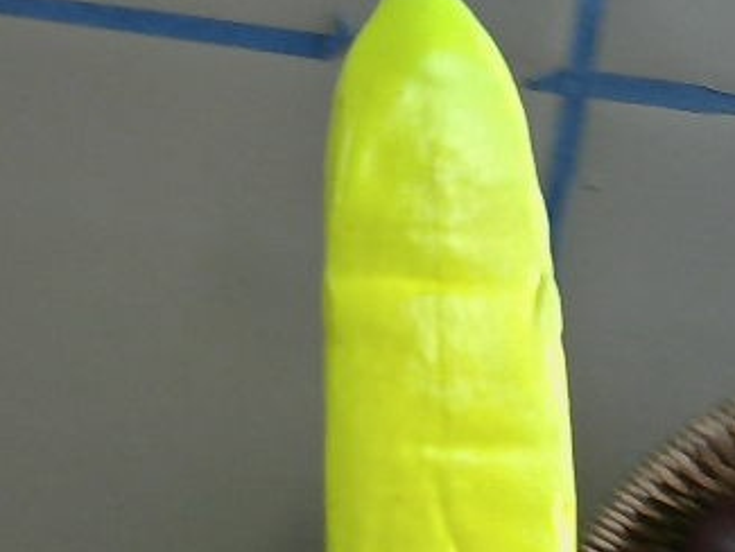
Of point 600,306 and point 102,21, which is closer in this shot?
point 600,306

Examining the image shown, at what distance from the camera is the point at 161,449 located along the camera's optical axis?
0.387 meters

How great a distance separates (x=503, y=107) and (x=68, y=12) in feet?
1.060

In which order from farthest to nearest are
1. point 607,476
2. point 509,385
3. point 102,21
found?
point 102,21 > point 607,476 > point 509,385

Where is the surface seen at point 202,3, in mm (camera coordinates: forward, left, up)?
(412, 65, 107)

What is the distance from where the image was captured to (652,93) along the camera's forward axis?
1.244 feet

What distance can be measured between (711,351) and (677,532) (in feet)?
0.230

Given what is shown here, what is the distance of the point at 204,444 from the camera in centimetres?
38.5

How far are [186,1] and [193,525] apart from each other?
0.664ft

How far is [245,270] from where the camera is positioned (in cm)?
39.3

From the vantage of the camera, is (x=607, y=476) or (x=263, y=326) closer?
(x=607, y=476)

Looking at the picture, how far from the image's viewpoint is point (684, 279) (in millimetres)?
367

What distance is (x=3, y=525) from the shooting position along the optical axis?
1.286ft

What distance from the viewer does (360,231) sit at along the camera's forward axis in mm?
135

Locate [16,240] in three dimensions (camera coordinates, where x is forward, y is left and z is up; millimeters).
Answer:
(409, 137, 14)

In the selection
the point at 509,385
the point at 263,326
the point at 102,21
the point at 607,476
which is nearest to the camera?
the point at 509,385

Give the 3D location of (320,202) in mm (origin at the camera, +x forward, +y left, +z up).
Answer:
(393, 18, 28)

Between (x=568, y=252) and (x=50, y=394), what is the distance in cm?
20.1

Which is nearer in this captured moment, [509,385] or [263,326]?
[509,385]

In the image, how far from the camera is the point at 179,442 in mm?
386

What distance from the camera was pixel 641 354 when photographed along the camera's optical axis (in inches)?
14.38

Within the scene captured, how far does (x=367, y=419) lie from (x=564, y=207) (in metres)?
0.262

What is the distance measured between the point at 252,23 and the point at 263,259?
9.3 centimetres
